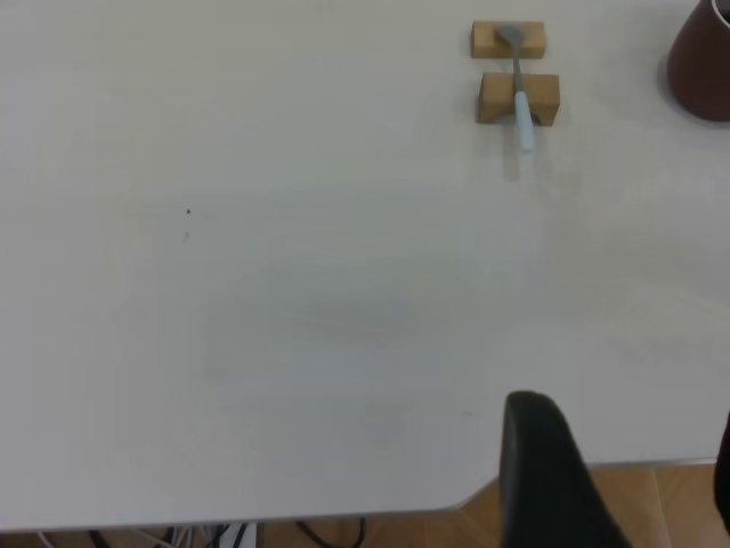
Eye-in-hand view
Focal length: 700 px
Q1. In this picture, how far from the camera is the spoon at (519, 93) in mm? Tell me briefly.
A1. I'd estimate 568 mm.

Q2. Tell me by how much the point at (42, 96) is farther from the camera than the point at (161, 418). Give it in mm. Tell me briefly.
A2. About 141 mm further away.

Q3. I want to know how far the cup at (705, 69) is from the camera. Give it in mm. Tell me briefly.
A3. It's 558 mm away.

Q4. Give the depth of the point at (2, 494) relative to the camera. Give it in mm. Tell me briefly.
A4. Maybe 457 mm.

